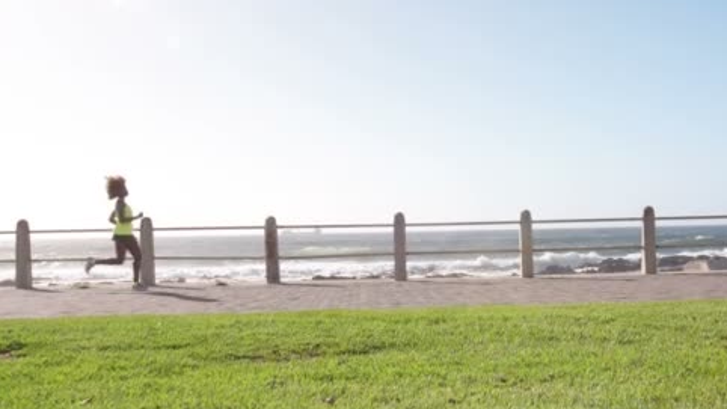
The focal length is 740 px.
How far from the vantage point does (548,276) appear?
1400 cm

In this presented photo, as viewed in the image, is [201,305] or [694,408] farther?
[201,305]

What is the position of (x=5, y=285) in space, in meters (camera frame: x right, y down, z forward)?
(-7.02, 1.60, 14.91)

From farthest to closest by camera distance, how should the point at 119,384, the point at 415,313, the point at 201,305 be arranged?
the point at 201,305
the point at 415,313
the point at 119,384

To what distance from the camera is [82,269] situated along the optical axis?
41.3 m

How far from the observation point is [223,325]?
7.13m

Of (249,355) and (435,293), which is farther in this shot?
(435,293)

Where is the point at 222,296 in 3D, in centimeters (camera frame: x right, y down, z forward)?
(-207, 136, 1105)

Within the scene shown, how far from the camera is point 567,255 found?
4585 cm

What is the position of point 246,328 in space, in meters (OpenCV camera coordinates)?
(-1.08, 1.14, 6.92)

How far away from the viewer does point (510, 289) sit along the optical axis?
38.0ft

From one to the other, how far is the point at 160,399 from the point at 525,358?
8.17 feet

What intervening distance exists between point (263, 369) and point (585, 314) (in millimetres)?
3621

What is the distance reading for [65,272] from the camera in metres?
38.7

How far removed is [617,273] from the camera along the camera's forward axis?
14.3m

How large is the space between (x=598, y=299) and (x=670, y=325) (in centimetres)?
305

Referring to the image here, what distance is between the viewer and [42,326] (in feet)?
23.8

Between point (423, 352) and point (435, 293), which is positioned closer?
point (423, 352)

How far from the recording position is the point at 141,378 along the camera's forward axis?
4936mm

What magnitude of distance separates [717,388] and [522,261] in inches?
388

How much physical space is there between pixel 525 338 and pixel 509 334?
0.23 metres

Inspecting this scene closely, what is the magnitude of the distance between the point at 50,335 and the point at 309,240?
2522 inches

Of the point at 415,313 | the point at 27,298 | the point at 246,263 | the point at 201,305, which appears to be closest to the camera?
the point at 415,313
